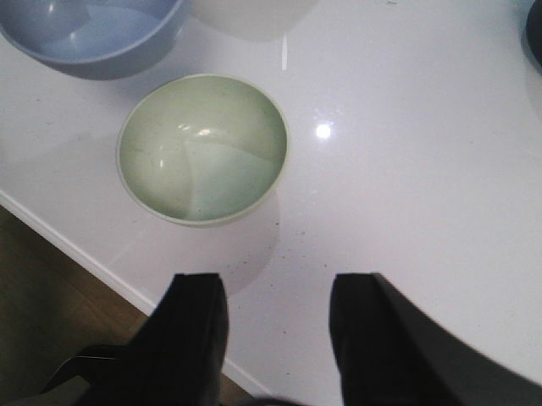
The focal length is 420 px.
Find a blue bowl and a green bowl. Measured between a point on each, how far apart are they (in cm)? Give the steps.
Blue bowl: at (85, 38), depth: about 33.9 cm
Green bowl: at (201, 145), depth: about 37.0 cm
Offset in the image plane: about 12.1 cm
Depth offset = 37.0 - 33.9 = 3.1 cm
Total distance = sqrt(offset in the image plane^2 + depth offset^2) = sqrt(12.1^2 + 3.1^2) = 12.5 cm
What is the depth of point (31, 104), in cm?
41.1
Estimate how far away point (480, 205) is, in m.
0.360
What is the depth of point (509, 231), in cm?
35.1
